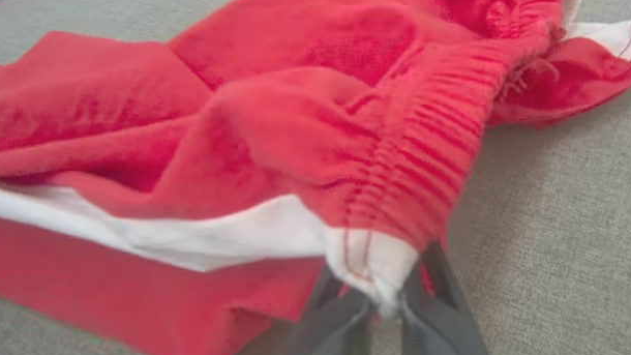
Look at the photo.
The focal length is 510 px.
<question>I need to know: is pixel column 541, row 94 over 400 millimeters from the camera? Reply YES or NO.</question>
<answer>NO</answer>
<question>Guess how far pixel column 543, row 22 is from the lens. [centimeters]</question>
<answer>approx. 17.0 centimeters</answer>
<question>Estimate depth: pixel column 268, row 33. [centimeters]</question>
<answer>approx. 17.3 centimeters</answer>
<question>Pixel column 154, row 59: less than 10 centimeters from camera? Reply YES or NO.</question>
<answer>NO</answer>
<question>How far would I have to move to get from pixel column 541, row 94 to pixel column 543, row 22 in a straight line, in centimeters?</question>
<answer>approx. 3.2 centimeters</answer>
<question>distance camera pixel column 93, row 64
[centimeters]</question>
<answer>approx. 18.2 centimeters</answer>
